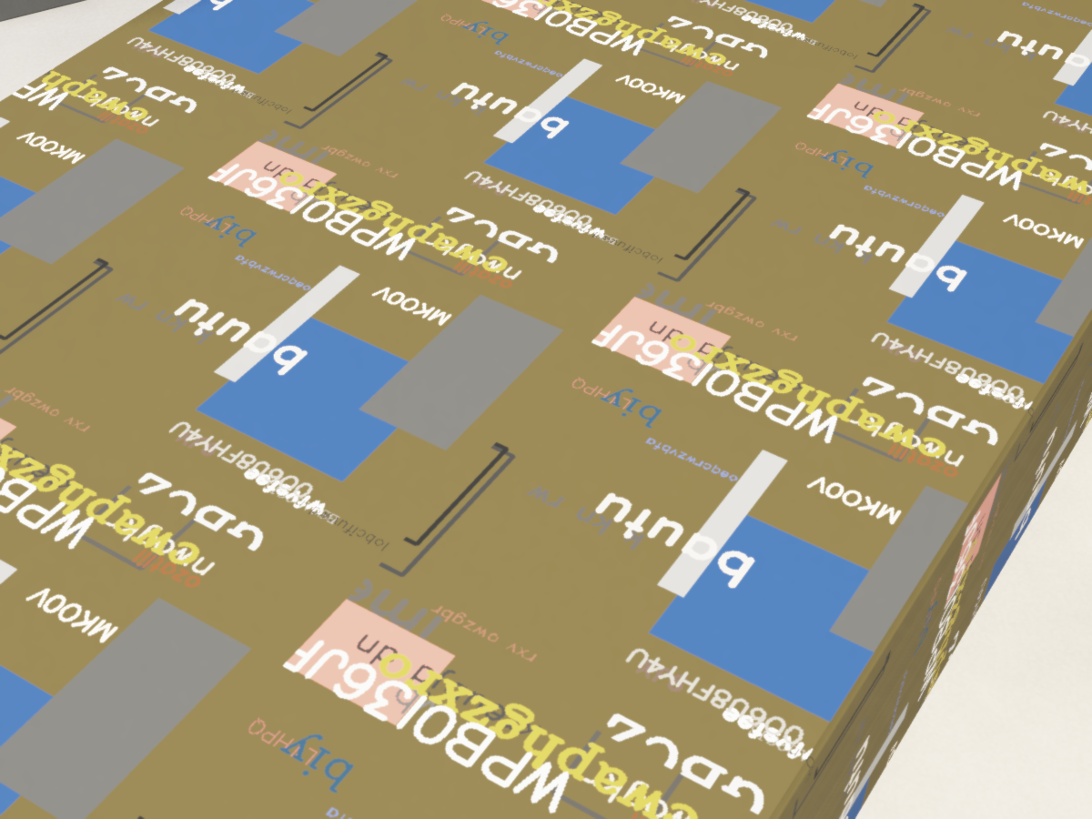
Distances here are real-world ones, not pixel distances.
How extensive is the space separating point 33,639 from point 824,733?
101mm

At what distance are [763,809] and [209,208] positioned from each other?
143mm

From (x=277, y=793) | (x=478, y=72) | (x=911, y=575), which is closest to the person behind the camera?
(x=277, y=793)

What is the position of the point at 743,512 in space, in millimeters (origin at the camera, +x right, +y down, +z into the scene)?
(28, 14, 247)

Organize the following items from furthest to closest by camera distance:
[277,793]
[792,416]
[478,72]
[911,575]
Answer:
[478,72]
[792,416]
[911,575]
[277,793]

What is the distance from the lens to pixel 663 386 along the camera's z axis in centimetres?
26.5

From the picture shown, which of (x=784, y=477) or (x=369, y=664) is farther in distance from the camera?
(x=784, y=477)

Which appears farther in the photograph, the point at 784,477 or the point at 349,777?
the point at 784,477

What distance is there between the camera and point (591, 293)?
0.28 m

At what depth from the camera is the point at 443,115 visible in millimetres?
317

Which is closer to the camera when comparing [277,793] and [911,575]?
[277,793]

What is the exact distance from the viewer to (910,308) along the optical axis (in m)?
0.28

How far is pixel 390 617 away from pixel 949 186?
13.5 cm

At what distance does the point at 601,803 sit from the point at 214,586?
6.0 cm

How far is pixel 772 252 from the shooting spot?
29.1 centimetres

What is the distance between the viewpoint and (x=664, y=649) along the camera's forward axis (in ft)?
0.75

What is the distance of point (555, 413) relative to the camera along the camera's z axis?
0.26 m

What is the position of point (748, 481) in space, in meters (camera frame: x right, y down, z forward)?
(0.029, 0.010, 0.251)

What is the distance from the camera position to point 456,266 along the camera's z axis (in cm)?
28.5

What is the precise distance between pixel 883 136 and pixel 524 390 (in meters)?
0.10

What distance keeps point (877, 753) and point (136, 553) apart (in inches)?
4.42

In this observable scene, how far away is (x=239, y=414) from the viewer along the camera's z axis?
25.8 centimetres

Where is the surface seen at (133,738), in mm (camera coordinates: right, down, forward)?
(-50, 40, 215)
